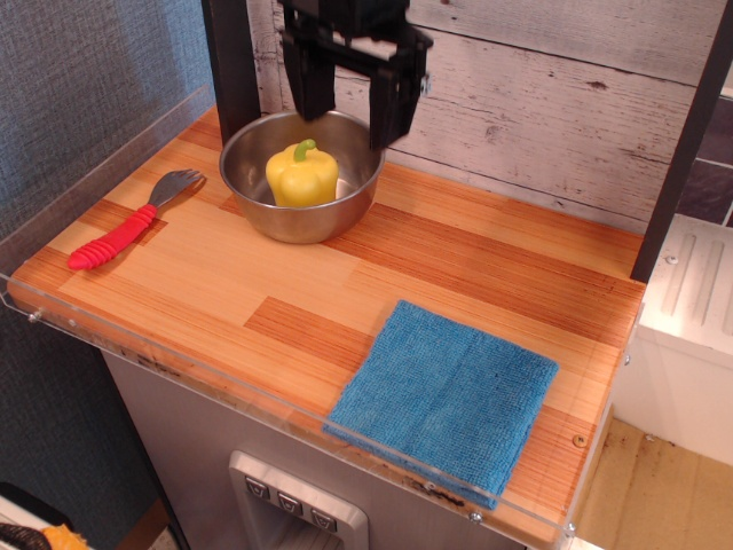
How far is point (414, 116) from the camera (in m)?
0.394
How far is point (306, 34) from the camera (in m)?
0.399
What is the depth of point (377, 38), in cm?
35.9
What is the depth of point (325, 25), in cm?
37.4
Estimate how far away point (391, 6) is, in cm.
37.6
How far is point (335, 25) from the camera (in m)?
0.371
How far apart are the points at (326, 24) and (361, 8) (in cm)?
2.3
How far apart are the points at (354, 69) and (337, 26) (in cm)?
2.6
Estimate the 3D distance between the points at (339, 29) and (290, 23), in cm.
5.1
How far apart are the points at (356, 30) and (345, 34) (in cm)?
0.7
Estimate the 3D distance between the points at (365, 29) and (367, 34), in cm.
0.7
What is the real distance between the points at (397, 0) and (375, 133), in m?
0.072
